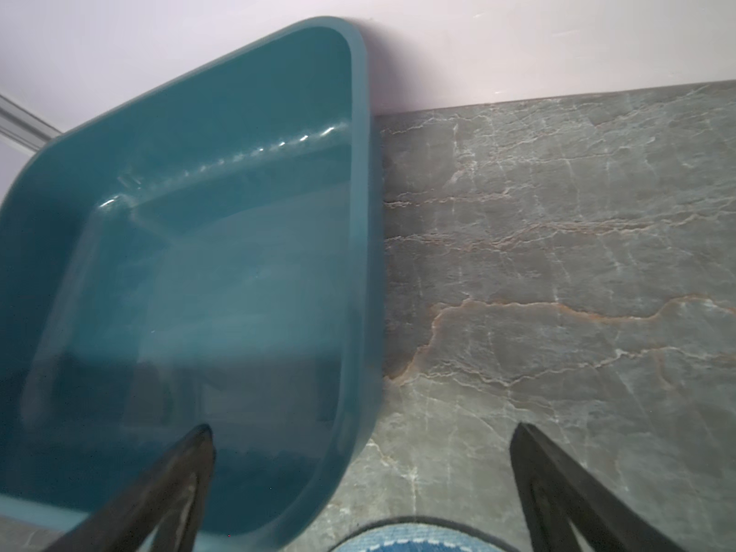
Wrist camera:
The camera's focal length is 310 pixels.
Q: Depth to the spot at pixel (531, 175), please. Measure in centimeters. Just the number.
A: 17.9
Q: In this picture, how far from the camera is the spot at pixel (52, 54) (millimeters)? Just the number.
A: 267
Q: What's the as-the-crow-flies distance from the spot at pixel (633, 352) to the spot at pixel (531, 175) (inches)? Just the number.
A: 3.8
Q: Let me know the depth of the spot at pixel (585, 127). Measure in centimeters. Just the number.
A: 17.8
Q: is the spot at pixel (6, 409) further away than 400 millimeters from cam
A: no
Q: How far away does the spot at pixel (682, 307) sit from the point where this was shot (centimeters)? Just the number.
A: 13.6
